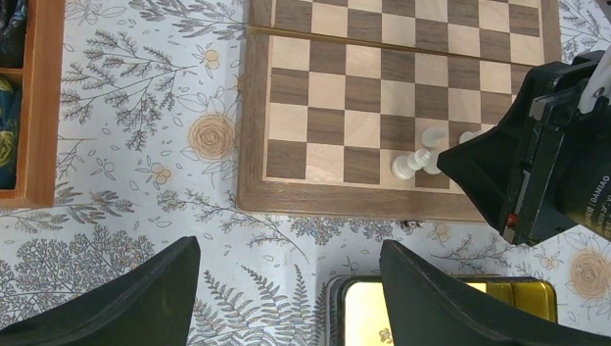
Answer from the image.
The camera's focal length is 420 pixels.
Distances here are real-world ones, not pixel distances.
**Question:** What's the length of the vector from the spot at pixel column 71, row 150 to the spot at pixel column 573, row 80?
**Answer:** About 13.3 in.

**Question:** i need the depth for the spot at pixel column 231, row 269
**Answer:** About 13.1 in.

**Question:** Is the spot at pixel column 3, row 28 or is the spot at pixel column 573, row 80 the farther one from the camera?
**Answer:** The spot at pixel column 3, row 28.

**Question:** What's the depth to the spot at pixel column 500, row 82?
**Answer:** About 15.0 in.

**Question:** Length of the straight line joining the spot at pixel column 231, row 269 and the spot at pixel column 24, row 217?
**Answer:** About 6.4 in.

